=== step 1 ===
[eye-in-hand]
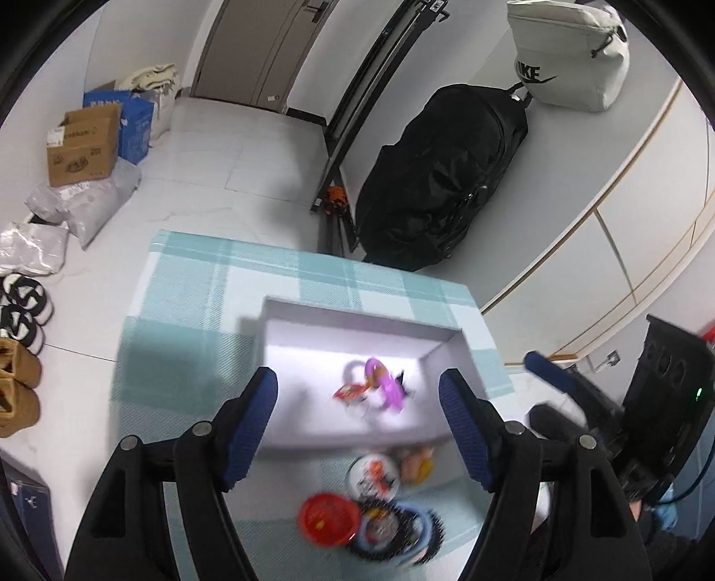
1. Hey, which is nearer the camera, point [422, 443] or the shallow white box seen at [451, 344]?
point [422, 443]
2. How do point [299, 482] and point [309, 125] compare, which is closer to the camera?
point [299, 482]
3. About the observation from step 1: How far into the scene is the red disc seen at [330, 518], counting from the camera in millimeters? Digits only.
144
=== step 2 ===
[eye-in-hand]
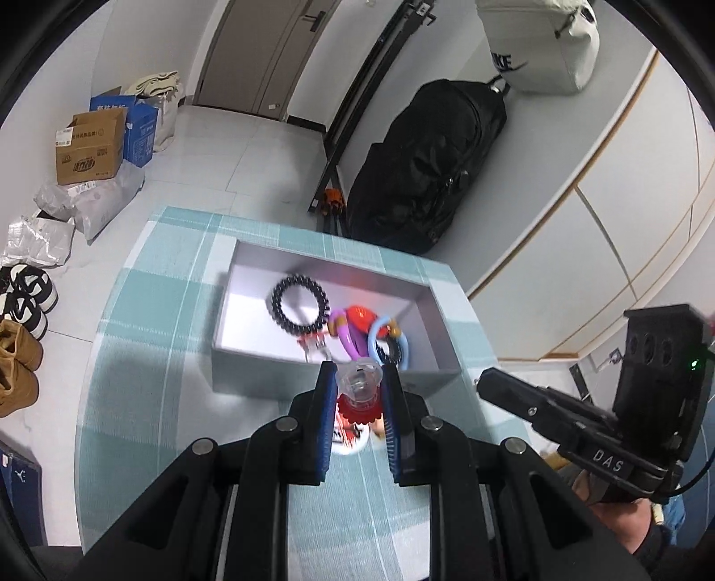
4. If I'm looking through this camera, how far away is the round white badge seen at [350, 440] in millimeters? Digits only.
186
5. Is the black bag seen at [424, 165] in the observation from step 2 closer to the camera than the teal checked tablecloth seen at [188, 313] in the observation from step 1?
no
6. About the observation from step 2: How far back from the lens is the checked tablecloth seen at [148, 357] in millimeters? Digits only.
158
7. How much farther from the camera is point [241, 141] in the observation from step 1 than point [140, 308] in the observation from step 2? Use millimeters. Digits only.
1100
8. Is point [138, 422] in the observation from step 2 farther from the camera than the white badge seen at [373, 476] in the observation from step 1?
no
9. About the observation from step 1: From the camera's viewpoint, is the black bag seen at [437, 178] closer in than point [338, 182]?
yes
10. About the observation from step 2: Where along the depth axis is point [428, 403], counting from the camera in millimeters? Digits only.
247
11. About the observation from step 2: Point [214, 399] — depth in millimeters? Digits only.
167
